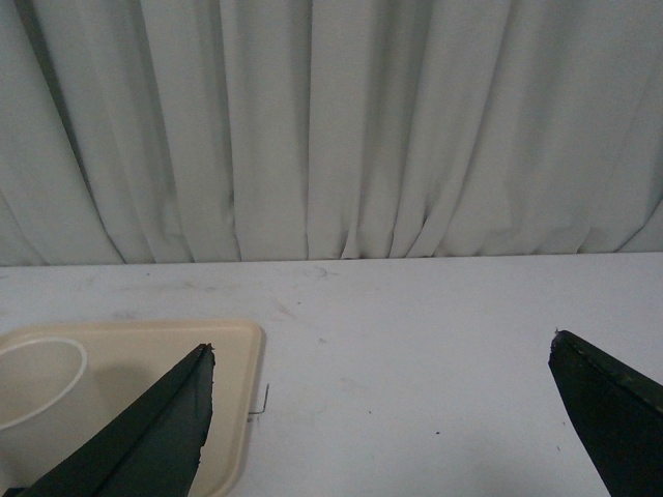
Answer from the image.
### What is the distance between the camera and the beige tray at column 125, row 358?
46.0 cm.

